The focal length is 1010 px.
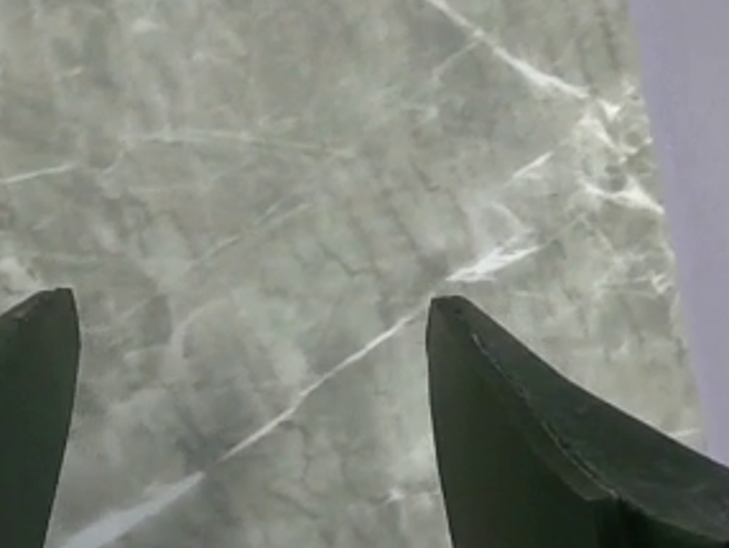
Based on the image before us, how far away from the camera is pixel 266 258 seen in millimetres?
210

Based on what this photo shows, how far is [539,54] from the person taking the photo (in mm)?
265

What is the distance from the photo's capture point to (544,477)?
0.086 m

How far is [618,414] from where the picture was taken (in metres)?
0.102

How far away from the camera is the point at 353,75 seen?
0.735 ft

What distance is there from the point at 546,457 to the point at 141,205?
0.121 meters

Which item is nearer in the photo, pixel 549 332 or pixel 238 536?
pixel 238 536

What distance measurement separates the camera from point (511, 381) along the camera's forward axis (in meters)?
0.109

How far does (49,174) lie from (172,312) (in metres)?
0.037

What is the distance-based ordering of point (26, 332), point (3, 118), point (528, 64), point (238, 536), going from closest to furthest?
point (26, 332) < point (3, 118) < point (238, 536) < point (528, 64)

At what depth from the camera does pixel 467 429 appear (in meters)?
0.120

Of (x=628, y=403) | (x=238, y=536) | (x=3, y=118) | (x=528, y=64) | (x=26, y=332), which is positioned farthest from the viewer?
(x=628, y=403)

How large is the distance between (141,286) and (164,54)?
0.150 ft

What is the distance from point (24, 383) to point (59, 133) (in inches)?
2.83

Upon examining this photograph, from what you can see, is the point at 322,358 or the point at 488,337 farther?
the point at 322,358

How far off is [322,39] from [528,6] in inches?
2.76

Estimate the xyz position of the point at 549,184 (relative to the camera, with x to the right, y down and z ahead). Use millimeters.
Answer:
(48, -24, 268)

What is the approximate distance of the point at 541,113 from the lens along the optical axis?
0.872 feet

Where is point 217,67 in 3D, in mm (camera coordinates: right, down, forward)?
(-30, -42, 201)

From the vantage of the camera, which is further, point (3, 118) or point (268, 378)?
point (268, 378)

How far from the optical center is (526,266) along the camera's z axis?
26.2 centimetres

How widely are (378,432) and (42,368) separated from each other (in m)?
0.113

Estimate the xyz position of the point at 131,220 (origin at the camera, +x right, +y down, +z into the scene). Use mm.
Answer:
(-45, -10, 190)
